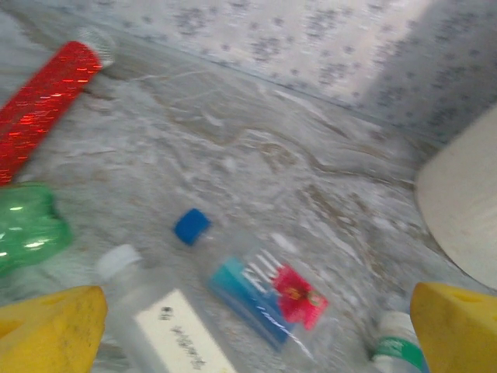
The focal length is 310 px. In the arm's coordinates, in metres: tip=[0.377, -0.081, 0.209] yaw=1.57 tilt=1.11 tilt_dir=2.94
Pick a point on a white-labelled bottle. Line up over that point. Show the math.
White-labelled bottle: pixel (175, 330)
Where the gripper would land: (181, 354)
Gap right in the picture ≈ -0.006 m
Gap up in the picture ≈ 0.013 m
Picture right, in the arm's axes = (cos(yaw), sin(yaw)) = (cos(1.57), sin(1.57)) = (0.001, 1.000)
Picture up, in the arm's axes = (-sin(yaw), cos(yaw)) = (-1.000, 0.001)
Move = gap right × picture right + gap up × picture up = -0.006 × (0.001, 1.000) + 0.013 × (-1.000, 0.001) = (-0.013, -0.006) m
Goal = tip + move = (0.377, -0.081) + (-0.013, -0.006) = (0.364, -0.087) m
Length of the move = √((-0.013)² + (-0.006)²) = 0.014 m
Lined up already (within 0.02 m)? 0.014 < 0.02, so yes
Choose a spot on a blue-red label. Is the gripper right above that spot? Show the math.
Blue-red label: pixel (264, 291)
Where the gripper would land: (181, 354)
Gap right in the picture ≈ 0.060 m
Gap up in the picture ≈ 0.047 m
Picture right, in the arm's axes = (cos(yaw), sin(yaw)) = (cos(1.57), sin(1.57)) = (0.001, 1.000)
Picture up, in the arm's axes = (-sin(yaw), cos(yaw)) = (-1.000, 0.001)
Move = gap right × picture right + gap up × picture up = 0.060 × (0.001, 1.000) + 0.047 × (-1.000, 0.001) = (-0.047, 0.060) m
Goal = tip + move = (0.377, -0.081) + (-0.047, 0.060) = (0.330, -0.021) m
Length of the move = √((-0.047)² + 0.060²) = 0.076 m
Lined up (within 0.02 m)? 0.076 ≥ 0.02, so no
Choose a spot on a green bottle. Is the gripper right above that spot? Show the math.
Green bottle: pixel (27, 225)
Where the gripper would land: (181, 354)
Gap right in the picture ≈ -0.116 m
Gap up in the picture ≈ 0.073 m
Picture right, in the arm's axes = (cos(yaw), sin(yaw)) = (cos(1.57), sin(1.57)) = (0.001, 1.000)
Picture up, in the arm's axes = (-sin(yaw), cos(yaw)) = (-1.000, 0.001)
Move = gap right × picture right + gap up × picture up = -0.116 × (0.001, 1.000) + 0.073 × (-1.000, 0.001) = (-0.073, -0.116) m
Goal = tip + move = (0.377, -0.081) + (-0.073, -0.116) = (0.304, -0.197) m
Length of the move = √((-0.073)² + (-0.116)²) = 0.137 m
Lined up (within 0.02 m)? 0.137 ≥ 0.02, so no
